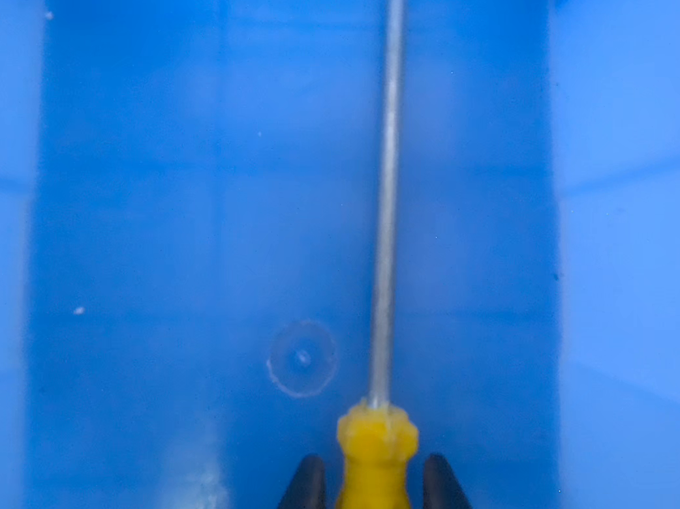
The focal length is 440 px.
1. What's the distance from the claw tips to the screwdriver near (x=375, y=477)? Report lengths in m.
roughly 0.006 meters
